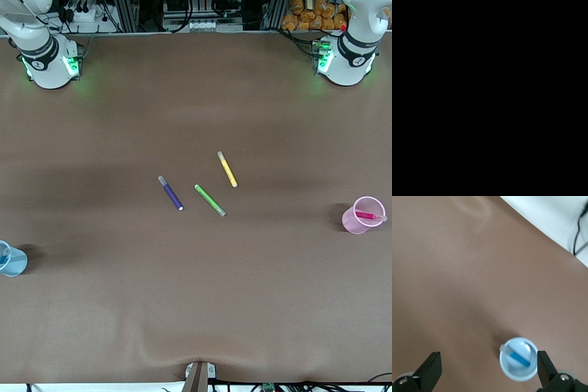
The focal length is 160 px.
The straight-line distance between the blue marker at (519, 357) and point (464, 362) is seventeen centimetres.
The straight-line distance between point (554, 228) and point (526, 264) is seventeen centimetres.
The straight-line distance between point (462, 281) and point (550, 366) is forty-five centimetres.
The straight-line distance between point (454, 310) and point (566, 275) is thirty-six centimetres.
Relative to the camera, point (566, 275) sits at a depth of forty-eight centimetres.
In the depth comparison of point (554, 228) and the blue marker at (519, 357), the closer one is the blue marker at (519, 357).
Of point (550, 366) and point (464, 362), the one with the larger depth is point (464, 362).
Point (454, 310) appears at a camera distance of fifty-two centimetres.
